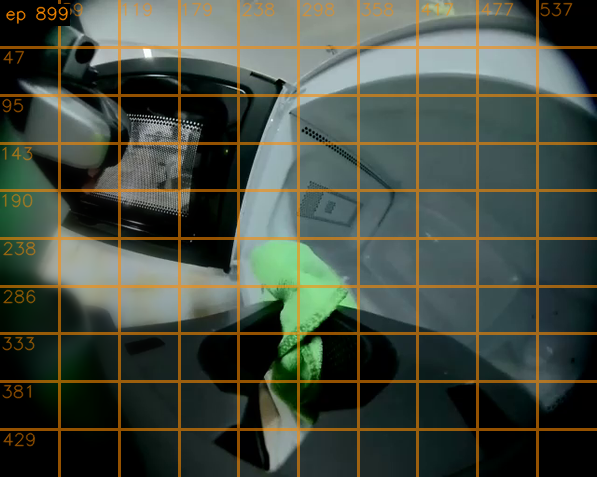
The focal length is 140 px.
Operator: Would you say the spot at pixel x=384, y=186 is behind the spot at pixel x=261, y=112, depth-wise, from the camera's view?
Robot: yes
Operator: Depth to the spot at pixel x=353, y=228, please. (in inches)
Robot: 11.2 in
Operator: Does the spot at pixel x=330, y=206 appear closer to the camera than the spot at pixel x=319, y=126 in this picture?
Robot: no
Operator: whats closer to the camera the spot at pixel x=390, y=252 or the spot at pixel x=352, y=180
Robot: the spot at pixel x=352, y=180
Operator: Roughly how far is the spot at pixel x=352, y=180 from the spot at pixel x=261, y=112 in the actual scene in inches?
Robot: 6.0 in
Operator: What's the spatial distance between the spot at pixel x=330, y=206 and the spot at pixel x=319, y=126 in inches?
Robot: 5.1 in
